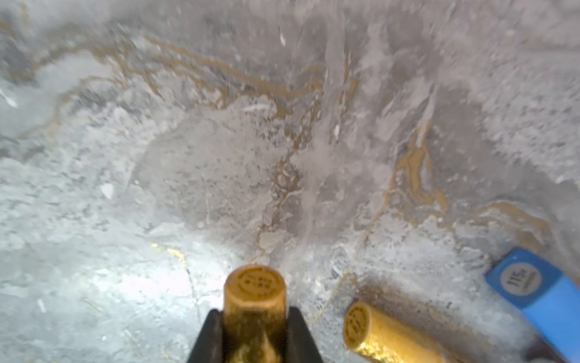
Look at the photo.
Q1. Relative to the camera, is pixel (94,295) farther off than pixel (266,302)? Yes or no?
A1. Yes

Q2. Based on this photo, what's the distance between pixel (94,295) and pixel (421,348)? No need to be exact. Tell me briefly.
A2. I'd say 14 cm.

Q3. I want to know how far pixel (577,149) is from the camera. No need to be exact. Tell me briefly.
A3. Pixel (577,149) sits about 13 cm away.

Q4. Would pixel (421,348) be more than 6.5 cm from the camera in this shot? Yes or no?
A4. Yes

